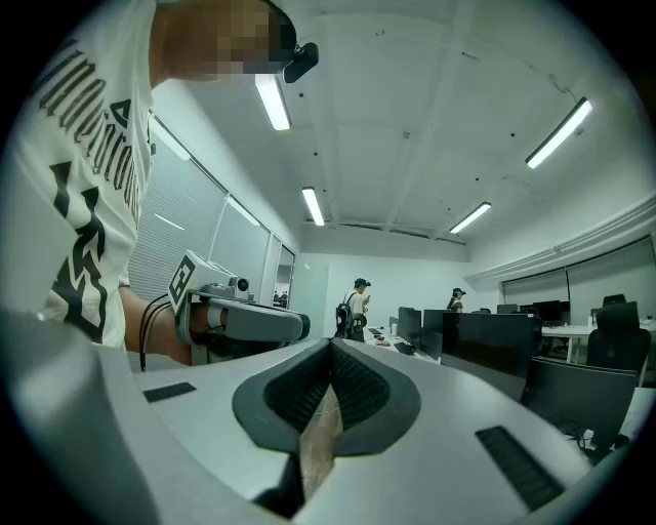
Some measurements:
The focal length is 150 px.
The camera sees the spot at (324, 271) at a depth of 13.4 ft.
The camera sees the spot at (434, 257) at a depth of 12.8 ft.
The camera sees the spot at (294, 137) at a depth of 7.0 ft.
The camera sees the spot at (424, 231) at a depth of 13.3 ft.
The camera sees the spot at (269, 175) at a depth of 8.1 ft.
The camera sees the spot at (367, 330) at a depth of 8.4 ft.
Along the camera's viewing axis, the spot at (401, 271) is 12.8 ft out.
